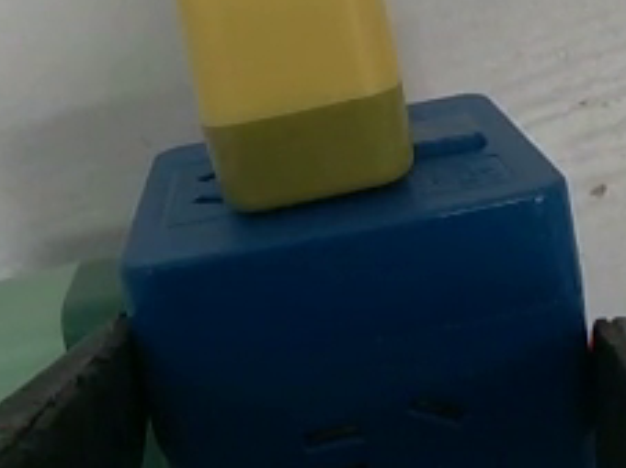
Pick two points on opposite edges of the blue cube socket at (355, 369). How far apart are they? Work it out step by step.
Physical size ≈ 5.6 cm
Endpoints: (151, 410), (584, 324)
Apparent size = √((584 - 151)² + (410 - 324)²) = 441 px
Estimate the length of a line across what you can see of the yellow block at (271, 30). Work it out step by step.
Physical size ≈ 2.5 cm
Endpoints: (189, 49), (383, 6)
Apparent size = √((383 - 189)² + (49 - 6)²) = 199 px
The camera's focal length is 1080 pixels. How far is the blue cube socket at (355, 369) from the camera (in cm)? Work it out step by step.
Distance = focal length × physical size / apparent size = 1080 × 5.6 / 441 = 13.7 cm
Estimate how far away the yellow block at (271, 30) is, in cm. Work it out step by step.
Distance = focal length × physical size / apparent size = 1080 × 2.5 / 199 = 13.6 cm
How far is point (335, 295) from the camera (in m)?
0.133
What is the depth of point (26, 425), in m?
0.103
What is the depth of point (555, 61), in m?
0.233
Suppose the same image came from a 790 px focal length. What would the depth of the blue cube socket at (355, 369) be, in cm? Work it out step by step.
Distance = focal length × physical size / apparent size = 790 × 5.6 / 441 = 10.0 cm
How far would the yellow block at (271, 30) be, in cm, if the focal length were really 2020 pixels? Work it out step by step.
Distance = focal length × physical size / apparent size = 2020 × 2.5 / 199 = 25.4 cm
